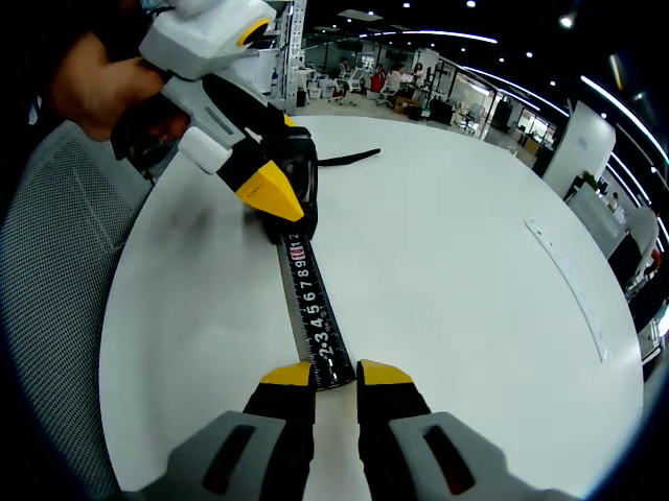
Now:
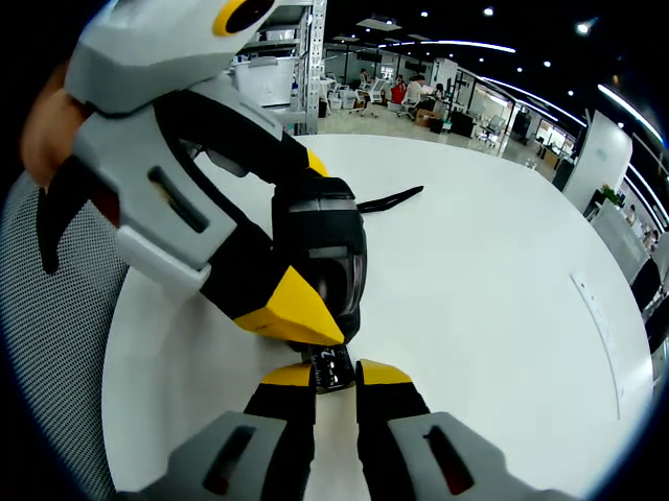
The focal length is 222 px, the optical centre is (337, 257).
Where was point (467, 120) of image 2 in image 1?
[447, 108]
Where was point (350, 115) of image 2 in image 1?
[329, 103]
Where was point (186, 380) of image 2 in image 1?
[187, 276]
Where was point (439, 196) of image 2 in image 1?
[395, 158]
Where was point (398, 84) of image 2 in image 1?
[378, 72]
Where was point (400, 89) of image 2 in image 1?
[380, 77]
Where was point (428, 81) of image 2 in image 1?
[408, 70]
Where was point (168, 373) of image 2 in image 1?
[172, 275]
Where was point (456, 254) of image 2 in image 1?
[403, 193]
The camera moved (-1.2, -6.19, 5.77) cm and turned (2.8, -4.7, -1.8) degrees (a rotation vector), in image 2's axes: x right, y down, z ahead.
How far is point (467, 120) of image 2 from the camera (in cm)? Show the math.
In image 1: (447, 108)
Lens distortion: too large to triangulate
Depth ≈ 310.2 cm
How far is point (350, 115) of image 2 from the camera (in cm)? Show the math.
In image 1: (329, 103)
Lens distortion: too large to triangulate
Depth ≈ 347.3 cm
